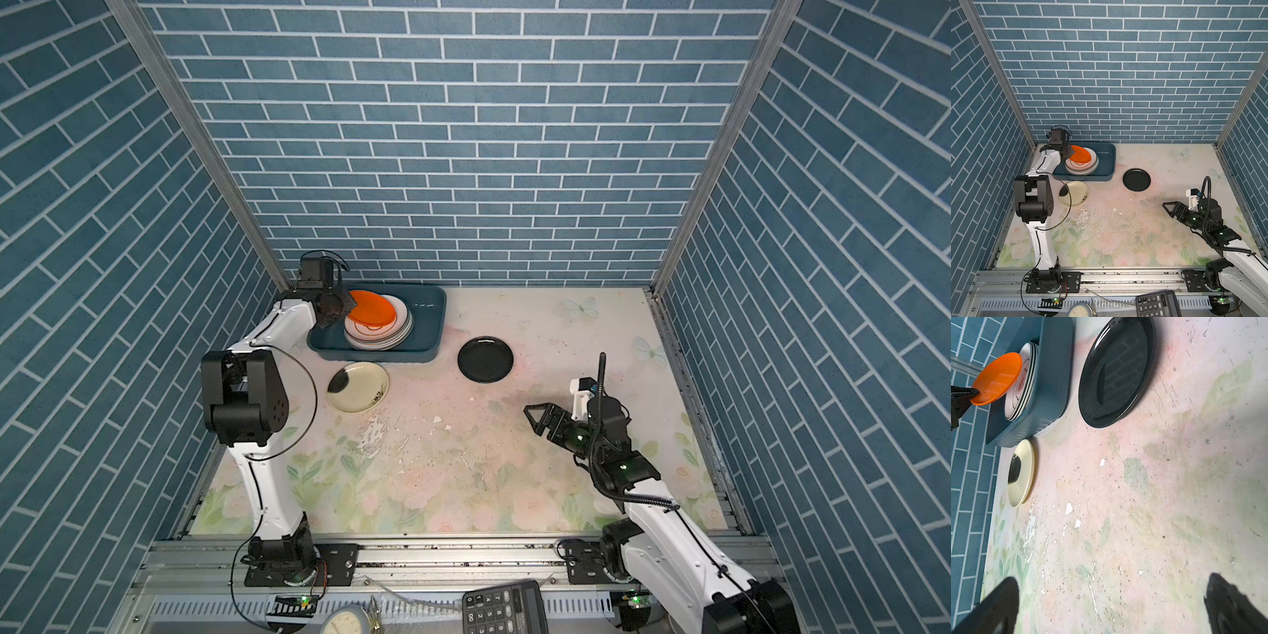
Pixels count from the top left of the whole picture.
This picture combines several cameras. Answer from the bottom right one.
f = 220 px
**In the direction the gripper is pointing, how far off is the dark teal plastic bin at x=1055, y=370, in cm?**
35.0

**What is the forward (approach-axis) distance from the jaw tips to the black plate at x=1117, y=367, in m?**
0.261

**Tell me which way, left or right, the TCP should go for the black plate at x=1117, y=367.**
right

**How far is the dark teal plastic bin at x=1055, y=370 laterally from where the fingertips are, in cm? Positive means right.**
-8.8

